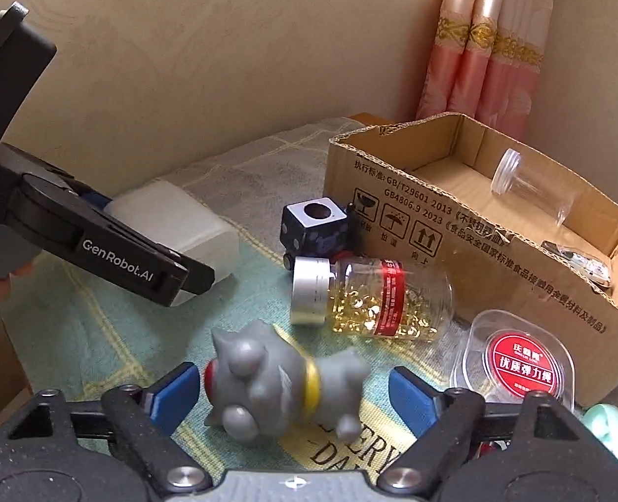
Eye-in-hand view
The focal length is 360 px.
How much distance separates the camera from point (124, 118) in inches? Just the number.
11.6
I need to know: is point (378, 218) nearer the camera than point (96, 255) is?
No.
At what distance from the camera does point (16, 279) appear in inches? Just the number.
8.5
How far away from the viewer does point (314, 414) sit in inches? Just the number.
5.4
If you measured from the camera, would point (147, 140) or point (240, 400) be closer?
point (240, 400)
